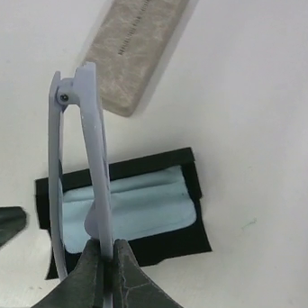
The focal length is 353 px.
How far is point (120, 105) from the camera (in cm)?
35.2
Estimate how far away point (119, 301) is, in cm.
8.4
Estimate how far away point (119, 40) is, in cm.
35.5
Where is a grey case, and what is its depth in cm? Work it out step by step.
Pixel: (141, 43)
Edge pixels: (101, 24), (161, 56)
Apparent size = sqrt((161 - 101)^2 + (56 - 24)^2) = 68 px
Actual size: about 7.0 cm
Depth = focal length * actual size / apparent size = 353 * 7.0 / 68 = 36.3 cm
